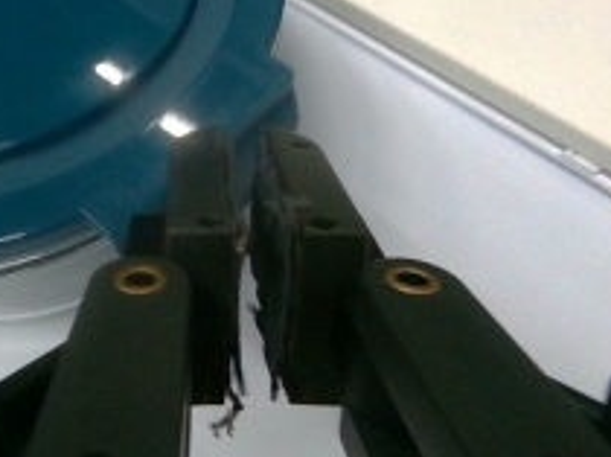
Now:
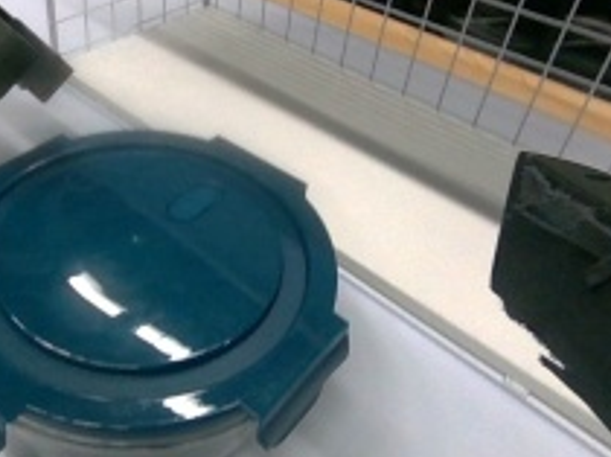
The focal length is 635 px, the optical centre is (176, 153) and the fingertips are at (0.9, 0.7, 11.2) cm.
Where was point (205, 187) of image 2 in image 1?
out of view
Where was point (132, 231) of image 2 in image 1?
out of view
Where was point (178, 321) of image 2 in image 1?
[10, 86]
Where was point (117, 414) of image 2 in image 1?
out of view
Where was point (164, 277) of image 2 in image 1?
out of view
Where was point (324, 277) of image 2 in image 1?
out of view
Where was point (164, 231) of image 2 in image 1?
out of view
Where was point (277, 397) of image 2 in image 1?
[149, 190]
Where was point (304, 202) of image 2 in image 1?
out of view
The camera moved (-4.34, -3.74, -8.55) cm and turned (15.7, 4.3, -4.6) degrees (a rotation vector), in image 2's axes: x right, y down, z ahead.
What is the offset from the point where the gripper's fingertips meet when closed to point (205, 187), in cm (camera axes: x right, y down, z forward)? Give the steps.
Same point in image 1: out of view, so can't triangulate
Depth by eye ~ 26.0 cm
Right of the camera = (x - centre x) * depth / focal length = (205 - 176) * 26.0 / 635 = 1.2 cm
Down from the camera = (y - centre y) * depth / focal length = (187 - 153) * 26.0 / 635 = 1.4 cm
Offset = (right, down, depth) - fingertips = (1.2, 1.4, 26.0) - (0.9, 0.7, 11.2) = (0.3, 0.7, 14.8) cm
Would the fingertips close on that exact spot? no
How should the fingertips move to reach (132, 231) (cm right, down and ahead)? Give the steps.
Same point in image 1: out of view, so can't triangulate
Depth by eye ~ 23.9 cm
Right of the camera = (x - centre x) * depth / focal length = (132 - 176) * 23.9 / 635 = -1.7 cm
Down from the camera = (y - centre y) * depth / focal length = (231 - 153) * 23.9 / 635 = 2.9 cm
Offset = (right, down, depth) - fingertips = (-1.7, 2.9, 23.9) - (0.9, 0.7, 11.2) = (-2.6, 2.2, 12.7) cm
Would the fingertips close on that exact spot? no
